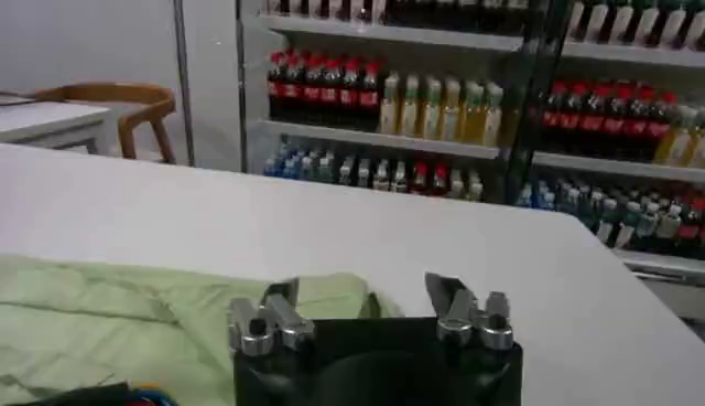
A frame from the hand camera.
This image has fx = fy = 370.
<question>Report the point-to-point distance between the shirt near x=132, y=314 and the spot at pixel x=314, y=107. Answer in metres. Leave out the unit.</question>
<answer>1.14</answer>
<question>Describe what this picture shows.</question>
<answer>A gripper is held over a white table with a light green cloth on it, with shelves of bottled drinks and a wooden chair in the background.</answer>
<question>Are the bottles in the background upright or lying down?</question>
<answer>Standing upright</answer>
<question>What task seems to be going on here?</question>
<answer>The gripper seems to be handling or folding a piece of clothing or cloth.</answer>
